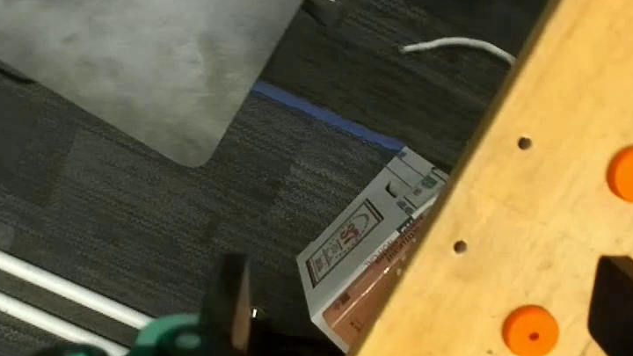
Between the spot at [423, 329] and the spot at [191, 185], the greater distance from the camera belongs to the spot at [191, 185].
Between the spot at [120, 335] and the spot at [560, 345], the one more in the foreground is the spot at [560, 345].
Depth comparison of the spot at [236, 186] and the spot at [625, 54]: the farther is the spot at [236, 186].
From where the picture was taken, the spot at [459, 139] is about 1.35 m away.
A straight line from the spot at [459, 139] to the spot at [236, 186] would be 0.47 m long.
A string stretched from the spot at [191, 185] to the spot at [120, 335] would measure 0.37 m.
